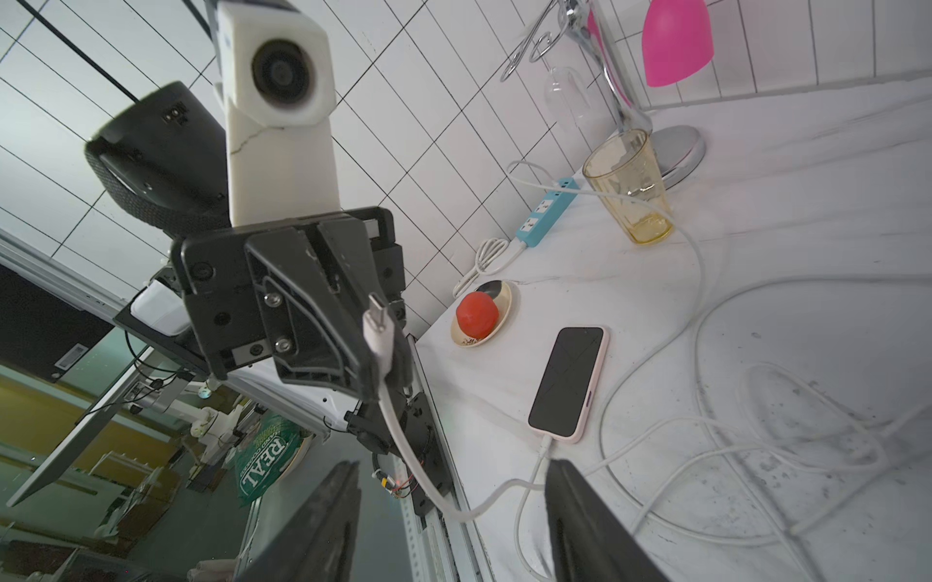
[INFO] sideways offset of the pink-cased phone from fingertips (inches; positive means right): +5.9
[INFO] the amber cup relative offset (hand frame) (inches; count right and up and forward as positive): (+9.1, +0.4, +14.9)
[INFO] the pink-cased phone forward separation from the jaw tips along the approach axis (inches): 10.9
